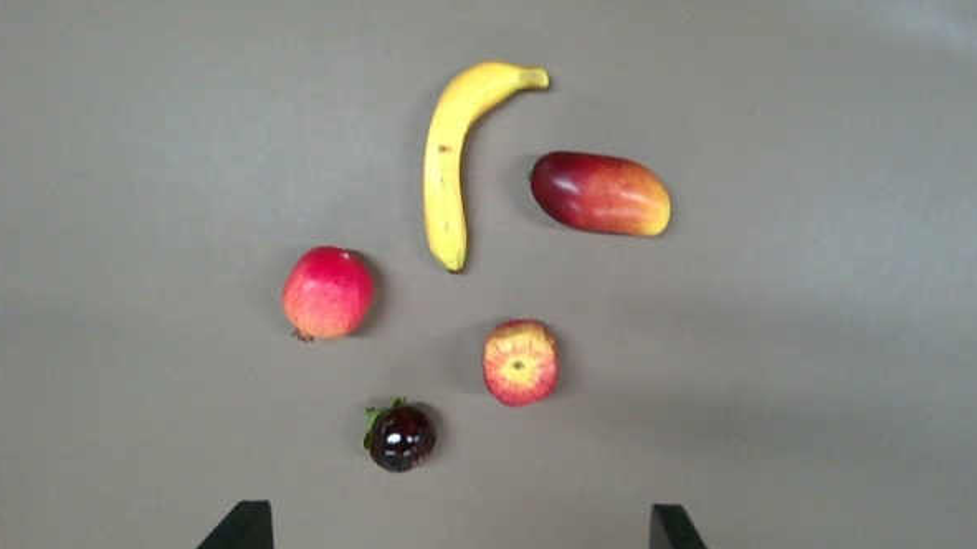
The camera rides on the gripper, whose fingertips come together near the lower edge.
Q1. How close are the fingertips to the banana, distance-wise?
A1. It's 449 mm.

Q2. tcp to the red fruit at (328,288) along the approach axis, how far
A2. Estimated 370 mm.

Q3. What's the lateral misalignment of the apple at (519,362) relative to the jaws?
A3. Should be 25 mm right.

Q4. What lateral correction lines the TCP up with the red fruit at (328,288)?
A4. Something like 133 mm left.

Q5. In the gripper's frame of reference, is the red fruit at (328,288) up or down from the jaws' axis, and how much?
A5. A correction of 35 mm up.

